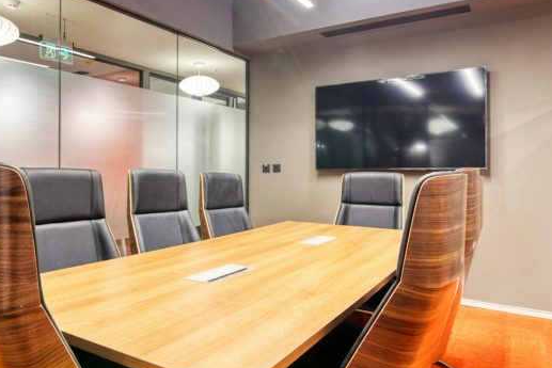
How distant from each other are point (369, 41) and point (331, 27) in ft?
1.86

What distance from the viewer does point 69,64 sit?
2.98 metres

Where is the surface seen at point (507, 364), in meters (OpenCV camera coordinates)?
(1.48, 1.17, 2.96)

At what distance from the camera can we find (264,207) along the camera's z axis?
5.37 meters

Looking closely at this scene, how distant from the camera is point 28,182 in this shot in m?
0.64

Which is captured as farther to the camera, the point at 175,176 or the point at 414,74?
the point at 414,74

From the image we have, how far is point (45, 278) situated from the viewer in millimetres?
1519

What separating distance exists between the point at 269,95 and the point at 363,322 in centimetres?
377

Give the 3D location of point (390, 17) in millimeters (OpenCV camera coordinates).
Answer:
(1097, -1651, 4159)

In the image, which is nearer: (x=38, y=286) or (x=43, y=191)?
(x=38, y=286)

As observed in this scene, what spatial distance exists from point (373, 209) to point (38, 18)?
10.2 ft

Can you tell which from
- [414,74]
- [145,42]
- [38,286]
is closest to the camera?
[38,286]

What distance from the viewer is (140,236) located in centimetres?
243

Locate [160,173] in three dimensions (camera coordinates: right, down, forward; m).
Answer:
(-0.80, -0.07, 2.71)

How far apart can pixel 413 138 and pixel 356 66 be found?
1.07 meters

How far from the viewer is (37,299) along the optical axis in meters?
0.65

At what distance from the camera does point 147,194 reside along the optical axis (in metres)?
2.58

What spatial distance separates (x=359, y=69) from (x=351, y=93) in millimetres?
298

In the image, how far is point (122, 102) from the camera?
3.49 meters

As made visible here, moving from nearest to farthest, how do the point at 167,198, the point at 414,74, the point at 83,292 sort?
the point at 83,292
the point at 167,198
the point at 414,74

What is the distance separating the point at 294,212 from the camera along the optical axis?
17.0ft

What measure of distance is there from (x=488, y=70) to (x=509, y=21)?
0.47 metres

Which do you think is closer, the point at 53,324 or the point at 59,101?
the point at 53,324
